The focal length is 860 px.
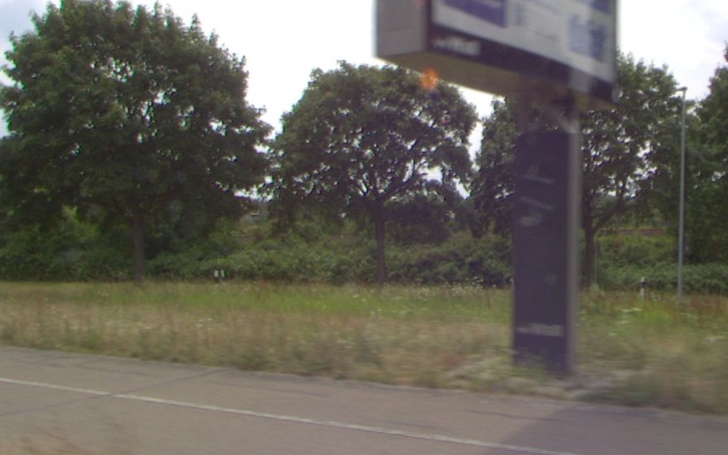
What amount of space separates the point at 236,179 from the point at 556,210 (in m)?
30.5

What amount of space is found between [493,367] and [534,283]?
2.90 ft

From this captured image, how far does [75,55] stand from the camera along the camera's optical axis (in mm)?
34958

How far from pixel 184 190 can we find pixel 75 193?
4709mm

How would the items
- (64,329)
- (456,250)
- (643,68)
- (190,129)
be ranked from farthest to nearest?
(456,250) > (643,68) > (190,129) > (64,329)

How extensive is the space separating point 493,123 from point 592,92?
3796 cm

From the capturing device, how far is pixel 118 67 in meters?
38.2

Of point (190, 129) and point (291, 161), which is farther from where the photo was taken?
point (291, 161)

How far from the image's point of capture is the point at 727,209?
45.8 metres

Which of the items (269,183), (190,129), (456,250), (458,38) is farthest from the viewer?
(456,250)

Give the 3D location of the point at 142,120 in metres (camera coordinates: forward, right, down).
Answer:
(43.68, -10.70, -5.02)

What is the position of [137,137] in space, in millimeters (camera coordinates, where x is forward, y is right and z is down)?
(39052, -9798, -3784)

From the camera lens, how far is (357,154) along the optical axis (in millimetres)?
39360

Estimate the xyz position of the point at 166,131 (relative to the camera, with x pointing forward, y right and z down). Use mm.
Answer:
(35863, -7843, -3716)

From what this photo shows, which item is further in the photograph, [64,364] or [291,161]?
[291,161]

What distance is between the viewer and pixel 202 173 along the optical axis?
37.8 metres

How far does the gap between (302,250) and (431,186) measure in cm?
3052

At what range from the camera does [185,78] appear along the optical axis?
35.5 metres

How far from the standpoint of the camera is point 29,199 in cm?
3787

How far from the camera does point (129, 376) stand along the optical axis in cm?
885

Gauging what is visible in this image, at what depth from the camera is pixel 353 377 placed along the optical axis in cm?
825

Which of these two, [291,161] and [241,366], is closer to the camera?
[241,366]

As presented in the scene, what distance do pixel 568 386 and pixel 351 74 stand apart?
32347 mm
